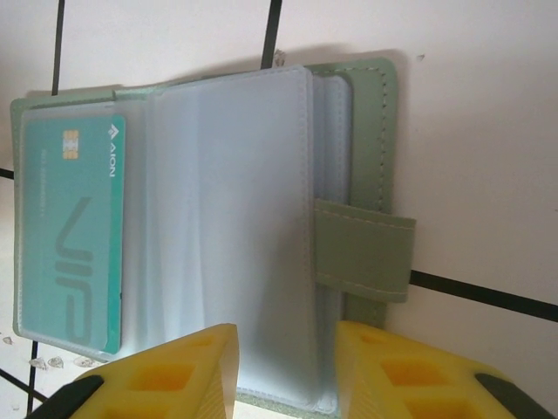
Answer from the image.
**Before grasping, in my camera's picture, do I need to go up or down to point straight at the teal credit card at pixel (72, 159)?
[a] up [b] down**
[a]

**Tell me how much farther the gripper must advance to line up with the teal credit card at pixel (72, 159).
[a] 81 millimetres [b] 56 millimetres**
[b]

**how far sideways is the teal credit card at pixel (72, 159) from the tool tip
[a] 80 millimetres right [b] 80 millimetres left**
[b]

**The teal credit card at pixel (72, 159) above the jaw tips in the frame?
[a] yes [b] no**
[a]

